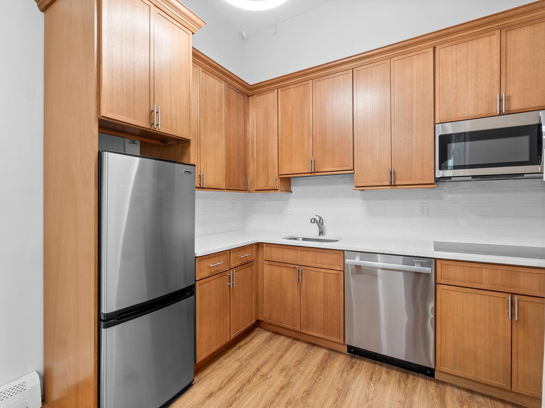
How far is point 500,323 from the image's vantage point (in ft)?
6.07

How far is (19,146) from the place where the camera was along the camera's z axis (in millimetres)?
1696

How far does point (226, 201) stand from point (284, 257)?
3.55ft

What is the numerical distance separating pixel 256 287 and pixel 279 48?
2734 mm

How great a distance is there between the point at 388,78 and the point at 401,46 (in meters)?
0.26

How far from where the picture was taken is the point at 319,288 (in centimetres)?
248

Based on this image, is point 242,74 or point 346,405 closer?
point 346,405

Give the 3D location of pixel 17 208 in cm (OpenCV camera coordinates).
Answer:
(-162, 3, 169)

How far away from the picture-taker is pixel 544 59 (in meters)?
1.96

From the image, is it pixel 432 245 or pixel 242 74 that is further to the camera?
pixel 242 74

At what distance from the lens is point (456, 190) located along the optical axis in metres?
2.47

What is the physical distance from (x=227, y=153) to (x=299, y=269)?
138cm

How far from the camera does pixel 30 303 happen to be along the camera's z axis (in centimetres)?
175

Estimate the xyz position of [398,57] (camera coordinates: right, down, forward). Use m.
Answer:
(1.09, -1.27, 2.42)

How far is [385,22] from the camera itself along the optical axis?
8.77 ft

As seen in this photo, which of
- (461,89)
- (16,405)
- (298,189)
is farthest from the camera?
(298,189)

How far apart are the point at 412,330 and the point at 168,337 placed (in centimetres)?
176

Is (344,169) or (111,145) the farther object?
(344,169)

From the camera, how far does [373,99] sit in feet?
8.31

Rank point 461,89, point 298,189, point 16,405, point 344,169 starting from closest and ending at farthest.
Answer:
point 16,405 < point 461,89 < point 344,169 < point 298,189

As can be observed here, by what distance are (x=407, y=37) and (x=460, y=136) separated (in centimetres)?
112

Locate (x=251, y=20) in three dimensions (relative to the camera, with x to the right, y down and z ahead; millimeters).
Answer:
(-253, -2133, 3190)

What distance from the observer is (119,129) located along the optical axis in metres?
1.78
